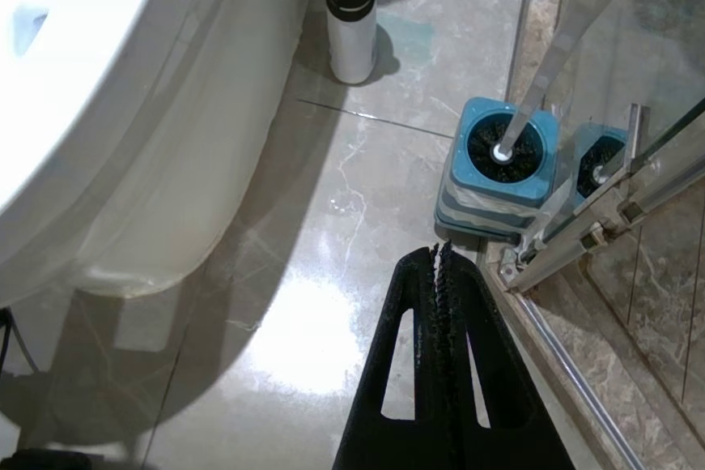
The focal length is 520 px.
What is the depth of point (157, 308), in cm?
65.5
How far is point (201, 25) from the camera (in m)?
0.37
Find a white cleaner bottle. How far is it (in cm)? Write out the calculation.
Position in the image: (346, 69)
Opposite edges: (329, 41), (375, 41)
Size in the image = 375 − 329 = 46 px
Physical size ≈ 5.6 cm
Distance = focal length × physical size / size in the image = 520 × 5.6 / 46 = 63.3 cm
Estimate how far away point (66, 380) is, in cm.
63.6
